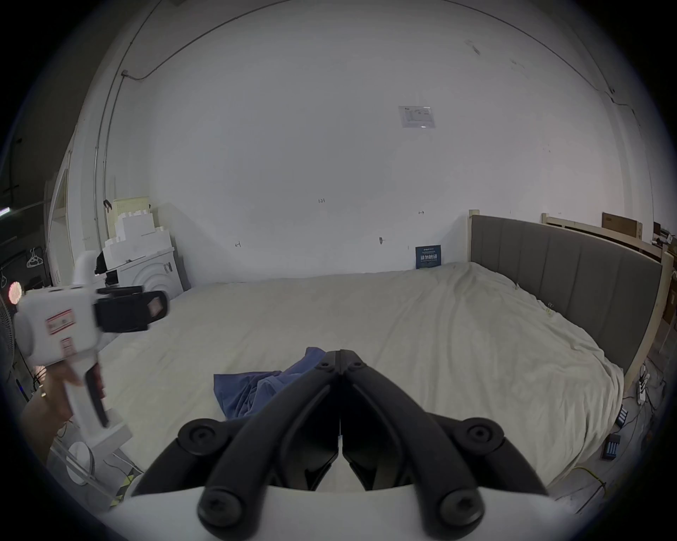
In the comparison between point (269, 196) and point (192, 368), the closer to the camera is point (192, 368).
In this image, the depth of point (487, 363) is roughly thirty-seven centimetres.
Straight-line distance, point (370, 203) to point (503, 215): ninety-eight centimetres.
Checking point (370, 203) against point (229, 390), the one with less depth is point (229, 390).
